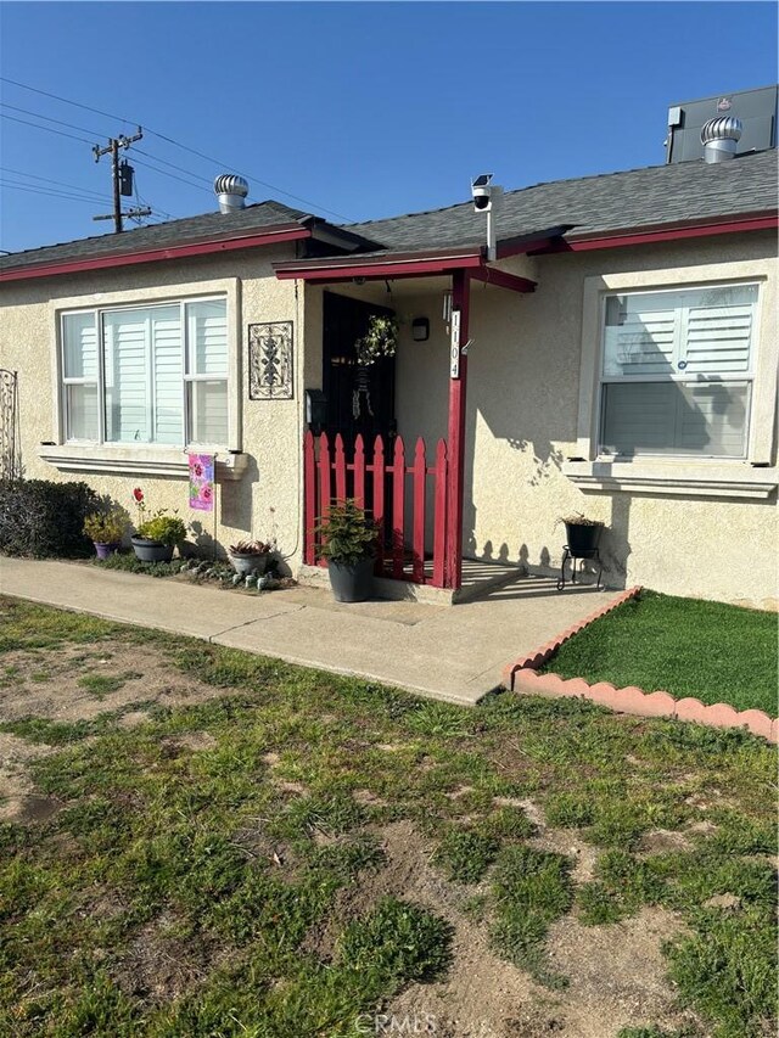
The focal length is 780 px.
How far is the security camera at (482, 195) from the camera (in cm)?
601.6
